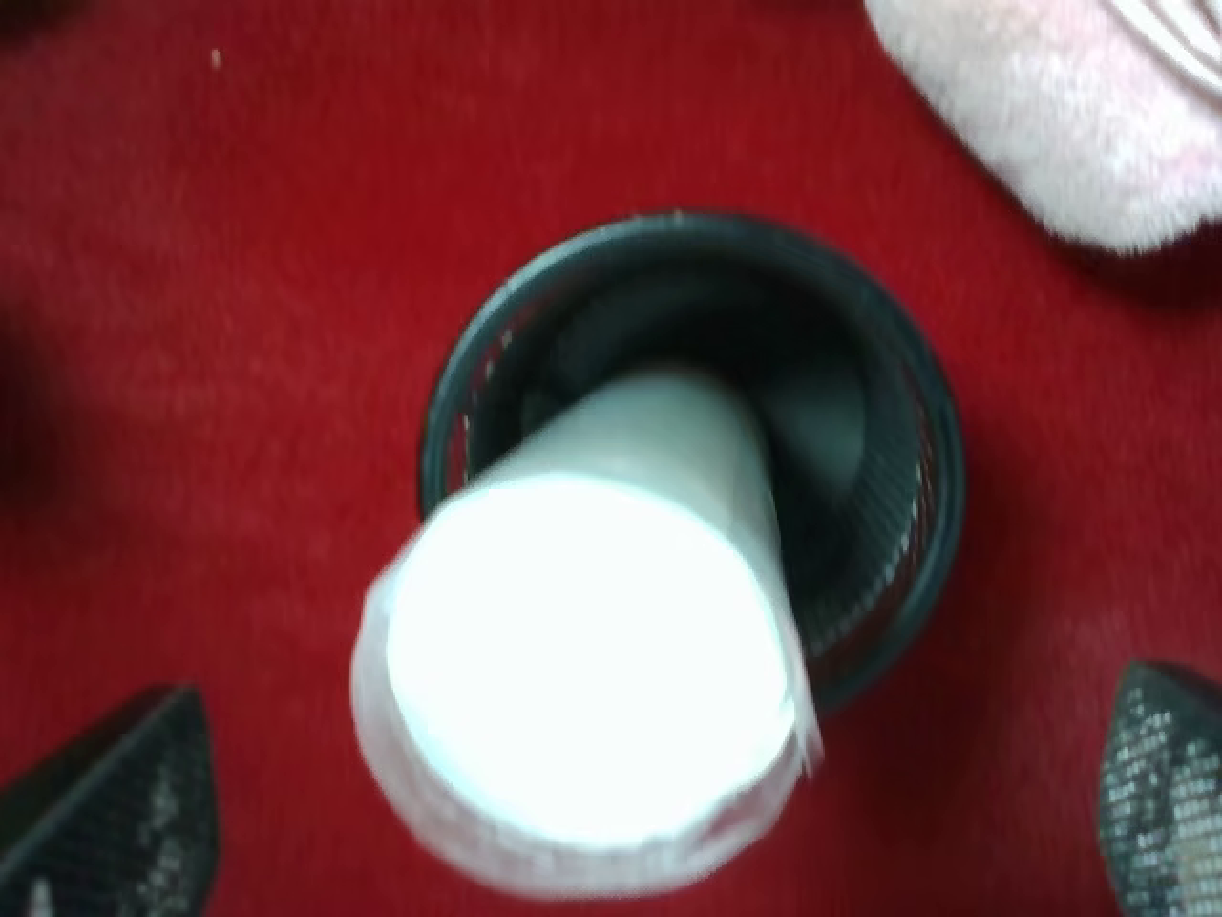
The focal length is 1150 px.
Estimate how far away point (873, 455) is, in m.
0.247
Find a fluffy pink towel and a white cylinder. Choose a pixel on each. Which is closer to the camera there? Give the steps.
Fluffy pink towel: at (1089, 100), depth ≈ 20.7 cm
White cylinder: at (583, 711), depth ≈ 13.0 cm
Depths: 13.0 < 20.7
Closer to the camera: white cylinder
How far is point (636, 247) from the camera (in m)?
0.186
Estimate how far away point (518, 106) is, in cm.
27.2
